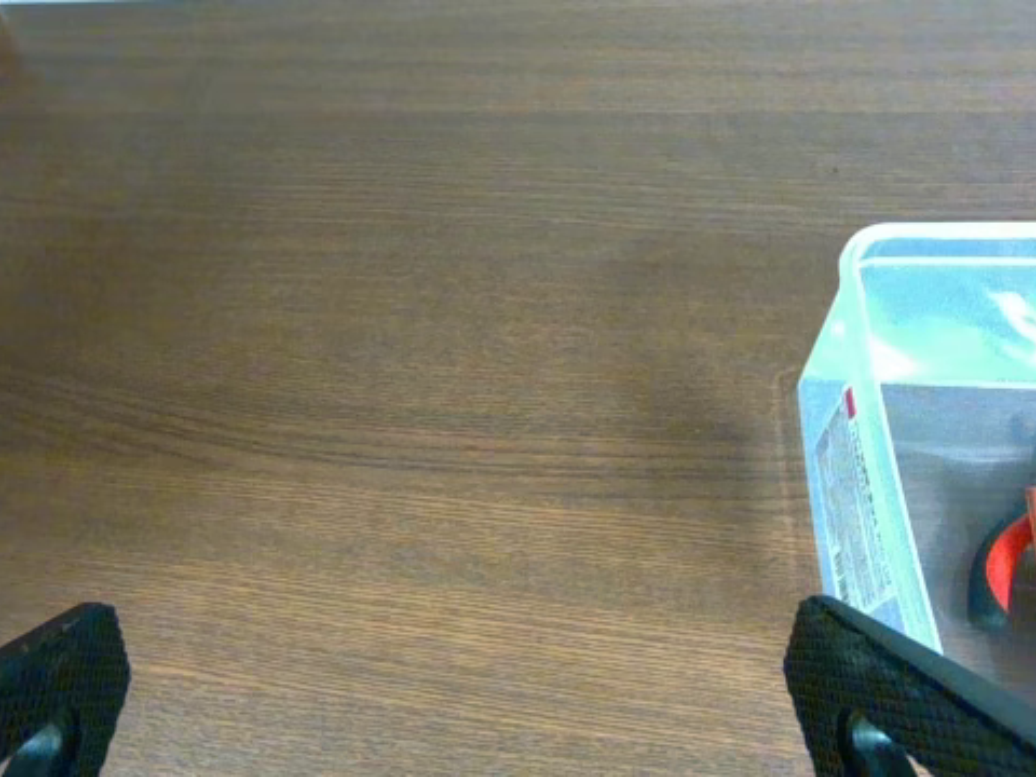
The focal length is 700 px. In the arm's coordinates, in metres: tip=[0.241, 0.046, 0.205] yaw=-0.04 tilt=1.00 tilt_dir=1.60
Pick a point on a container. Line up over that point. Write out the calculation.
Container: at (985, 342)
Spot straight below the gripper: (517, 752)
Offset right in the picture ≈ 0.217 m
Offset up in the picture ≈ 0.161 m
Picture right, in the arm's axes = (cos(yaw), sin(yaw)) = (cos(-0.04), sin(-0.04)) = (0.999, -0.040)
Picture up, in the arm's axes = (-sin(yaw), cos(yaw)) = (0.040, 0.999)
Move = offset right × picture right + offset up × picture up = 0.217 × (0.999, -0.040) + 0.161 × (0.040, 0.999) = (0.223, 0.152) m
Goal = tip + move = (0.241, 0.046) + (0.223, 0.152) = (0.464, 0.198) m
Length of the move = √(0.223² + 0.152²) = 0.270 m
Lined up before the move (within 0.02 m)? 0.270 ≥ 0.02, so no
